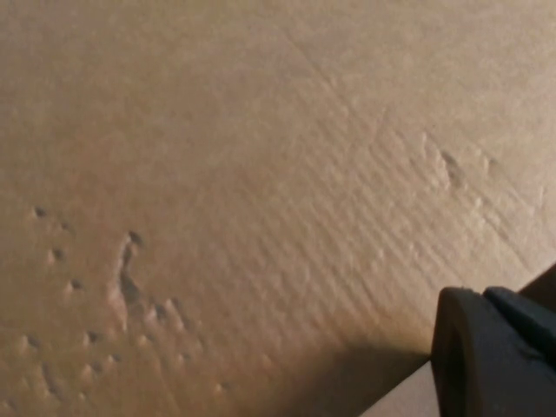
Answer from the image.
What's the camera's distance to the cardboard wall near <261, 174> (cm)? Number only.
13.7
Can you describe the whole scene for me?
A brown, cardboard-like surface fills most of the view, with faint parallel ridges, dents and creases catching the light. A dark gripper part reaches in at the lower right corner. A shadow and a paler area lie along the bottom edge.
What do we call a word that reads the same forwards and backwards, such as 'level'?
It is called a palindrome.
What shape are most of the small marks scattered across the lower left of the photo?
Most of them are small, roughly round dents or bumps.
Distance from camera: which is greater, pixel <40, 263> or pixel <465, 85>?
pixel <465, 85>
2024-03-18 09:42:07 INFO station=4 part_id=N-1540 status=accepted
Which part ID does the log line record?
N-1540
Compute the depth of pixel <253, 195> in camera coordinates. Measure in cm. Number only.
13.4
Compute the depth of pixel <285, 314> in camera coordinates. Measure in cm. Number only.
12.1
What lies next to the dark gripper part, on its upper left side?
The brown, cardboard-like surface is next to it.
